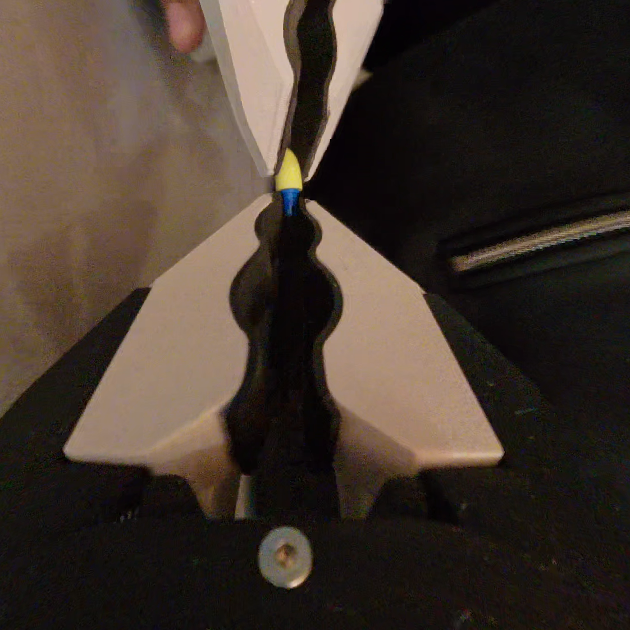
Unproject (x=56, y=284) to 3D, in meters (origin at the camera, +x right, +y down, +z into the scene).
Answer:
(-0.094, -0.012, 0.159)

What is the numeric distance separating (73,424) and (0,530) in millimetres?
15

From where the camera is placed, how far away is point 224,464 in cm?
7.4

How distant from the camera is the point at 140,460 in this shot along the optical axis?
0.218ft

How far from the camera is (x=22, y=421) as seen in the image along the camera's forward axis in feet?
0.228

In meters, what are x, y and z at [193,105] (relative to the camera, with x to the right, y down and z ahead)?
(-0.064, -0.110, 0.220)

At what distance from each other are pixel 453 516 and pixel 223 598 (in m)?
0.030

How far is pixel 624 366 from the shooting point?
0.166m

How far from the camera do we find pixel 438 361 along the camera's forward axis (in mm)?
82

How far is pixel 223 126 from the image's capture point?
0.239m

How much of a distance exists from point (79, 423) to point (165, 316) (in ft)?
0.083

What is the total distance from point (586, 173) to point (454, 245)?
59 millimetres

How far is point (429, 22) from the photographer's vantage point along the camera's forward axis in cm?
27.5

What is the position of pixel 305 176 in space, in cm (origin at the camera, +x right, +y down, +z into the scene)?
(-0.3, -4.3, 13.4)

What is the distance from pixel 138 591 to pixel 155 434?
0.85 inches

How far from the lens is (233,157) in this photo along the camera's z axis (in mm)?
245

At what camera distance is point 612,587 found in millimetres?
58
